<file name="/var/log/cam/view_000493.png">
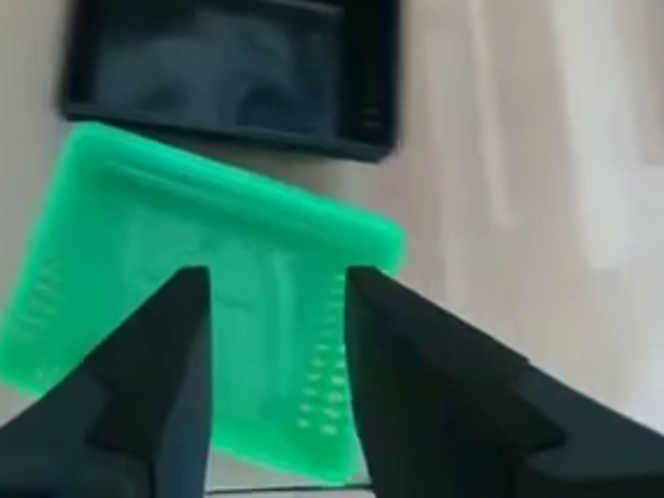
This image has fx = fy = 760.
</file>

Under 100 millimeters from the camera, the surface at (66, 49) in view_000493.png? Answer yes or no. no
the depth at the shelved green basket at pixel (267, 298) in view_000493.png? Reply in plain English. The camera is separated from the shelved green basket at pixel (267, 298) in view_000493.png by 366 millimeters.
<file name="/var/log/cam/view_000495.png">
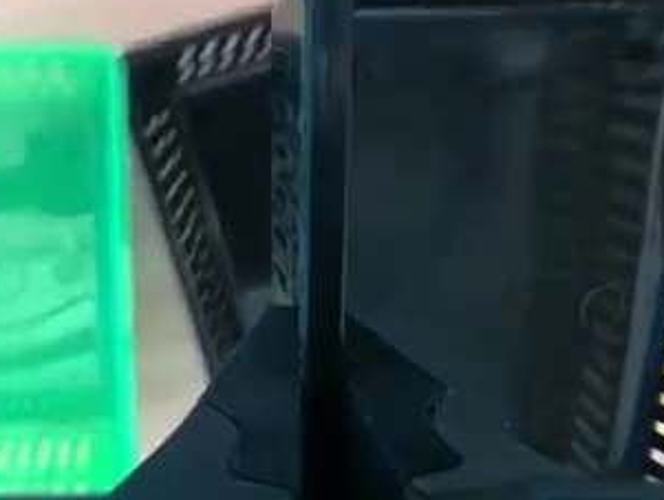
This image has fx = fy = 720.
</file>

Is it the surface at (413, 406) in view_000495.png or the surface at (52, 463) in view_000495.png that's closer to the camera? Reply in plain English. In the comparison between the surface at (413, 406) in view_000495.png and the surface at (52, 463) in view_000495.png, the closer to the camera is the surface at (413, 406) in view_000495.png.
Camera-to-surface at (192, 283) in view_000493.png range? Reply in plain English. The distance between the lens and the surface at (192, 283) in view_000493.png is 97 millimeters.
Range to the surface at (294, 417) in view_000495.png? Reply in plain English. The distance between the camera and the surface at (294, 417) in view_000495.png comes out to 71 millimeters.
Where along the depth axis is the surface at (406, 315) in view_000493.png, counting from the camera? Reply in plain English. The depth of the surface at (406, 315) in view_000493.png is 91 millimeters.
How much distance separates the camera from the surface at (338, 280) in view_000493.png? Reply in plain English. The estimated depth of the surface at (338, 280) in view_000493.png from the camera is 359 millimeters.
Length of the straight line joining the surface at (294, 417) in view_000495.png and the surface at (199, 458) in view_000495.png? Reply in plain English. The Euclidean distance from the surface at (294, 417) in view_000495.png to the surface at (199, 458) in view_000495.png measures 12 millimeters.
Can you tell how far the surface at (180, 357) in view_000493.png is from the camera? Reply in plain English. The z-distance from the camera to the surface at (180, 357) in view_000493.png is 75 millimeters.
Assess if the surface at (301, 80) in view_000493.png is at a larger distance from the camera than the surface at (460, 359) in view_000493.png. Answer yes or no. yes
